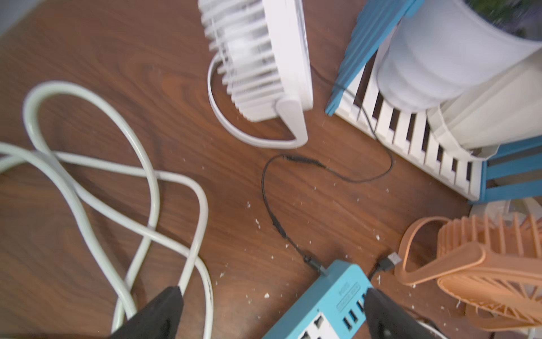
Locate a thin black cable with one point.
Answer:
[263,187]

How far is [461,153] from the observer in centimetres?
28.2

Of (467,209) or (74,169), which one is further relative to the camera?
(467,209)

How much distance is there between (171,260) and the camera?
0.183 metres

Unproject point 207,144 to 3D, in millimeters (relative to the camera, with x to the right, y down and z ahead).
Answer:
(-74, -35, 222)

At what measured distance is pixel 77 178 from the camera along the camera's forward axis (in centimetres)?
17.3

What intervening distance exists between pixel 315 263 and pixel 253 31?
224 millimetres

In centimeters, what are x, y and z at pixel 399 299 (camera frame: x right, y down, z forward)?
(17.2, 15.4, 25.4)

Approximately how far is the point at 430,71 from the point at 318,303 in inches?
10.37

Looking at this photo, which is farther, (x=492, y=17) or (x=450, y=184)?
(x=450, y=184)

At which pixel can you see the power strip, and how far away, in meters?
[322, 308], 0.191 meters

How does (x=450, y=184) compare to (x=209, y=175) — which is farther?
(x=450, y=184)

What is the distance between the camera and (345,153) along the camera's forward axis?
27.9 cm

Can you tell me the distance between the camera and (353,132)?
28.9 centimetres

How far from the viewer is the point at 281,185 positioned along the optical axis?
24.3cm

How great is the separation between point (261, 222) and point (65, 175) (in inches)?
7.32

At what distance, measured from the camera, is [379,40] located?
0.611 ft

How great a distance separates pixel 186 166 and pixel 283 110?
0.389ft

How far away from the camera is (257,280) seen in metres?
0.206
